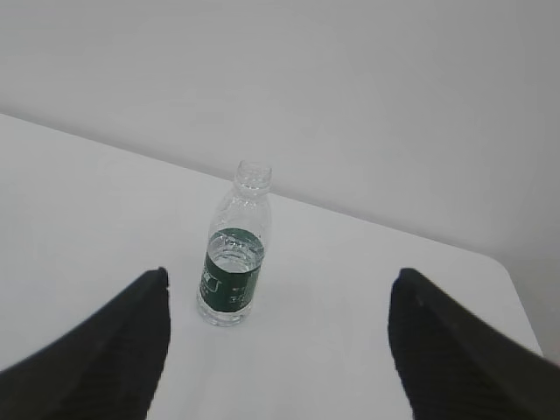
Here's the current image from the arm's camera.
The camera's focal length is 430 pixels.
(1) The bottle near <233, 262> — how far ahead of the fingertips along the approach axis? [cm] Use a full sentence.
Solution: For the fingertips to be even with the bottle near <233, 262>, the arm must advance 23 centimeters.
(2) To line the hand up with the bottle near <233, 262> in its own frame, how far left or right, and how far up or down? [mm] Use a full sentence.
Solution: In the end effector's frame, pointing the fingers straight at the bottle near <233, 262> calls for a shift of 37 millimeters left and 144 millimeters down.
